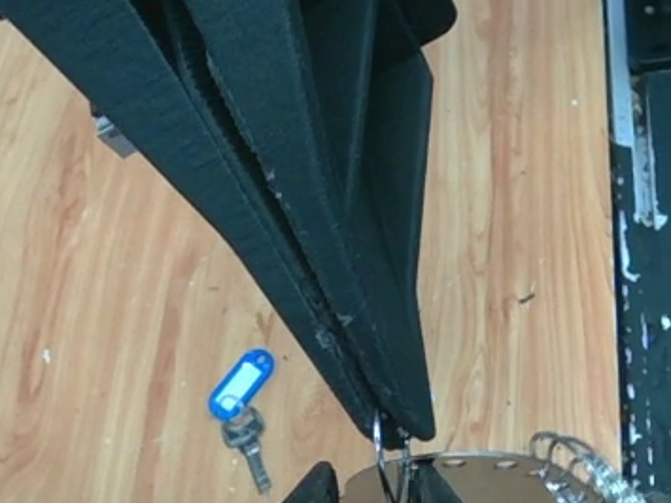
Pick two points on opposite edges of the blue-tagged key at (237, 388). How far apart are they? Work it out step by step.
Physical span: about 4.8 cm
Endpoints: (215, 418), (266, 352)
Span in the image = sqrt((266 - 215)^2 + (418 - 352)^2) = 83 px
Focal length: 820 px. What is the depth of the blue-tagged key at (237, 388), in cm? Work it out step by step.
Depth = focal length * physical span / span in the image = 820 * 4.8 / 83 = 47.4 cm
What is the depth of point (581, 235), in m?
0.46
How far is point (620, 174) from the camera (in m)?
0.47
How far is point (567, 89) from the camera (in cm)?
50.1
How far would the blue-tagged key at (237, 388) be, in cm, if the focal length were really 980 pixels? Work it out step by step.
Depth = focal length * physical span / span in the image = 980 * 4.8 / 83 = 56.7 cm
